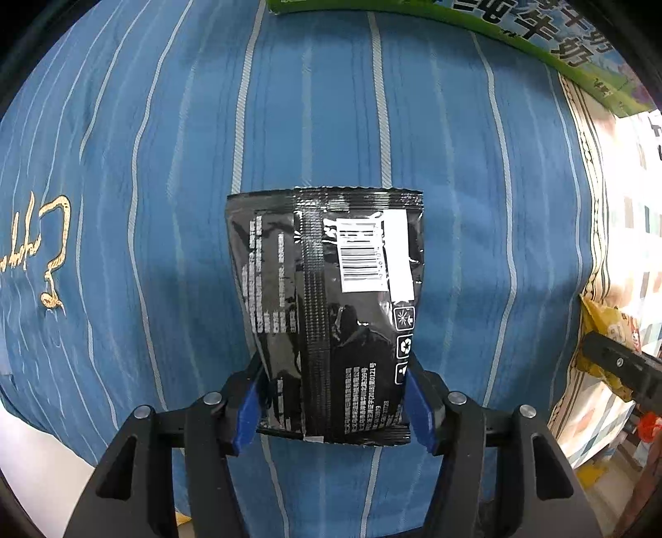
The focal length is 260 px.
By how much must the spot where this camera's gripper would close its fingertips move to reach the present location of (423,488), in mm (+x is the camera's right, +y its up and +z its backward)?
(69, -121, -1)

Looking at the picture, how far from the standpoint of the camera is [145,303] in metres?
0.112

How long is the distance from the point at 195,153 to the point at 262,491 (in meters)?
0.220

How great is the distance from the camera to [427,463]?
0.414 feet

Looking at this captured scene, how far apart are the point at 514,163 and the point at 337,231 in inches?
4.28

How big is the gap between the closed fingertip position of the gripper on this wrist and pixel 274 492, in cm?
12.5

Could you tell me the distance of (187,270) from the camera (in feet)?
0.359

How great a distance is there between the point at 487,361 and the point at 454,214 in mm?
81

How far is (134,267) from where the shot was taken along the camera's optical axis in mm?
109

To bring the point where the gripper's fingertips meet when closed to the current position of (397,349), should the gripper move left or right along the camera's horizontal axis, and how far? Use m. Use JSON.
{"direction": "right", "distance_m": 0.024}

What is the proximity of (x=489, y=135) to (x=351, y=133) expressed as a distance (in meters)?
0.074

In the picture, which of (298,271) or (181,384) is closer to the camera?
(298,271)

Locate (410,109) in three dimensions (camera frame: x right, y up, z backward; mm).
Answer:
(37, 82, -96)

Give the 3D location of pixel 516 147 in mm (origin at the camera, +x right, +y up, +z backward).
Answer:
(102, 74, -97)

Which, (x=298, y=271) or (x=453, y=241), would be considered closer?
(x=298, y=271)

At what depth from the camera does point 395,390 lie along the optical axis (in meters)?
0.092

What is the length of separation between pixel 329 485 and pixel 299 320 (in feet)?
0.435

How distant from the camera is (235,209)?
78mm

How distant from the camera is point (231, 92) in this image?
9.4 centimetres

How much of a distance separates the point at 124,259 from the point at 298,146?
0.375 ft

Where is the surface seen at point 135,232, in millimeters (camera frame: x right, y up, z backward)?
(-108, 27, -106)

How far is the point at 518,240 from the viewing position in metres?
0.105

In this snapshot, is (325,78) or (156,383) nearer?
(325,78)

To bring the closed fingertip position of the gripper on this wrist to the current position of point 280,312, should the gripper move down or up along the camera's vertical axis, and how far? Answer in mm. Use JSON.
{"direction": "up", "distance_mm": 24}

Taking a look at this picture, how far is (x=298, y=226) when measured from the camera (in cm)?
8.0
